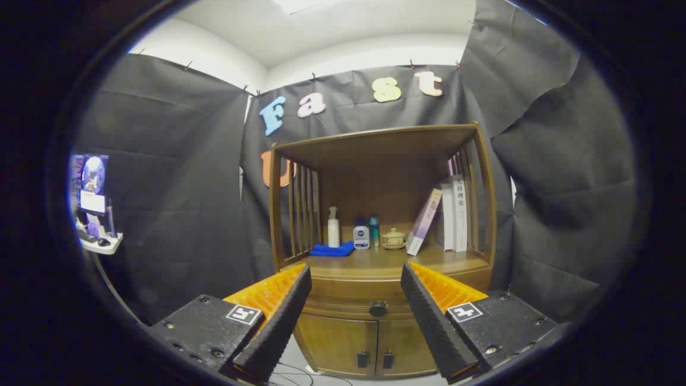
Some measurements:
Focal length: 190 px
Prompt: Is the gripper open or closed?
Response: Open

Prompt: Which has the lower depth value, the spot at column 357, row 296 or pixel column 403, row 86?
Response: spot at column 357, row 296

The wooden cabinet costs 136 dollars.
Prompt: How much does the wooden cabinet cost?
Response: 136 dollars

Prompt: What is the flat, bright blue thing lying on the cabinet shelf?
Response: A folded cloth

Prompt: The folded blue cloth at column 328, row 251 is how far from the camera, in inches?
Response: 25.2

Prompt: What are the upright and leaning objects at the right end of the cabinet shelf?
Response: Books

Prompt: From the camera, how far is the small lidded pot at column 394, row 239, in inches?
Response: 25.4

